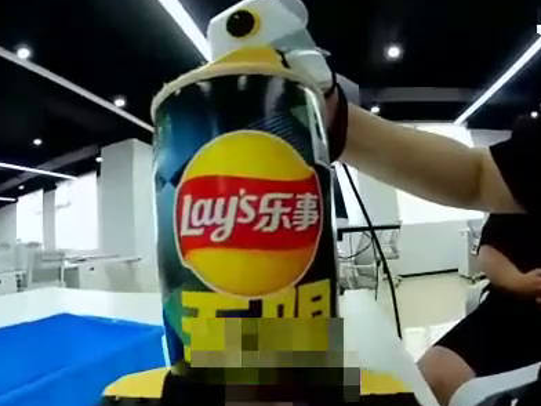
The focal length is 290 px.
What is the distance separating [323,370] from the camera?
80 mm

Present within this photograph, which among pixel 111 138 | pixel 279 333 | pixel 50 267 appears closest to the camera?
pixel 279 333

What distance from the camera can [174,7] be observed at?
5.581 feet

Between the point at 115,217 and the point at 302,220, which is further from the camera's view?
the point at 115,217

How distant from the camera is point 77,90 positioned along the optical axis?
102.88 inches

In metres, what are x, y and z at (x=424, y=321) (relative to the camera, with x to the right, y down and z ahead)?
(1.455, 1.059, 2.268)

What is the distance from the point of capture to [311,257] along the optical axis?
87 millimetres

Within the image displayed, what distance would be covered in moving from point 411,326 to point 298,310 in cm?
266.9

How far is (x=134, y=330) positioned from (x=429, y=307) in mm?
3166

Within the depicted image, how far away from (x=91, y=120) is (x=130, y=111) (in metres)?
0.687

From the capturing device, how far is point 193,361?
80 mm

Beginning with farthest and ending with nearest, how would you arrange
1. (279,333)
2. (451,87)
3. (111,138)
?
(111,138)
(451,87)
(279,333)

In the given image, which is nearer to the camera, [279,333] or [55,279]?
[279,333]

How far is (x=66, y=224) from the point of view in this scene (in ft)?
15.151

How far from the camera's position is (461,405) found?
10.34 inches

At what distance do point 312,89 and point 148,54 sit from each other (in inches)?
128.29

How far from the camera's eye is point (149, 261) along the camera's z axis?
4.192 meters

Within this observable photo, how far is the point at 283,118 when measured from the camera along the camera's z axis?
0.090 m

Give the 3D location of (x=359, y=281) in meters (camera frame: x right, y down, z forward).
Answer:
(0.841, 0.715, 2.560)

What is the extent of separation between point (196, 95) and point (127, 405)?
0.333 feet

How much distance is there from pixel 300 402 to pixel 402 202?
15.857 ft

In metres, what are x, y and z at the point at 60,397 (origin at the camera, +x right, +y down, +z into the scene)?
(-0.137, 0.122, 0.118)

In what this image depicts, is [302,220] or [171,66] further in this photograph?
[171,66]
